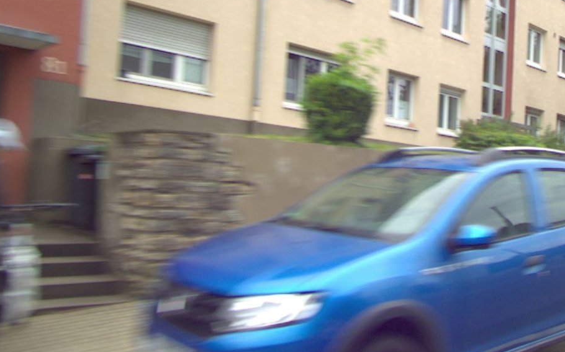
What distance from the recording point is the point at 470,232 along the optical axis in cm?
441

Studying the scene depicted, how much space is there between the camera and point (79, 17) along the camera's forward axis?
11.0 metres

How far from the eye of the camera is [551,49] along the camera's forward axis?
2053 centimetres

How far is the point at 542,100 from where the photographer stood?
66.4 feet

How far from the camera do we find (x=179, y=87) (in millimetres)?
12575

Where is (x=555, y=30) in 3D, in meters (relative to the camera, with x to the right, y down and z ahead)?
(9.66, -4.99, 20.64)

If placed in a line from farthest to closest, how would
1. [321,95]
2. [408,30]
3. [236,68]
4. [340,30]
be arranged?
[408,30]
[340,30]
[236,68]
[321,95]

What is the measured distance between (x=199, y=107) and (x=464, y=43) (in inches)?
352

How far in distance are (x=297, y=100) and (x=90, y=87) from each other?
5.08 m

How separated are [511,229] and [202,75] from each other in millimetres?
9705

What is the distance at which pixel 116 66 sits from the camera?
38.0ft

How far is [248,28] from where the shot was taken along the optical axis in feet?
43.2

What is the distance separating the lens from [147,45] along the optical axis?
12181 mm

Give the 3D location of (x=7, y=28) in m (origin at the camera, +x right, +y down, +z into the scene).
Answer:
(-3.46, -1.83, 8.44)

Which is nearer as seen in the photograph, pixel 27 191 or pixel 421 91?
pixel 27 191

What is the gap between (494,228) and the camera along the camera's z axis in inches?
170

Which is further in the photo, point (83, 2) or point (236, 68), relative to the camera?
point (236, 68)

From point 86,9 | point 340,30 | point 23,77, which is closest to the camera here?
point 23,77

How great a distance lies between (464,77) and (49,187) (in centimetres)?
1253

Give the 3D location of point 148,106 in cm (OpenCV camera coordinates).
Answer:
(-244, -125, 1195)

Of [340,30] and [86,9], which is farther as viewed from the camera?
[340,30]

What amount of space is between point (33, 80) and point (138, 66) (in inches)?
129

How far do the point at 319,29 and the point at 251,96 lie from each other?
2478 mm
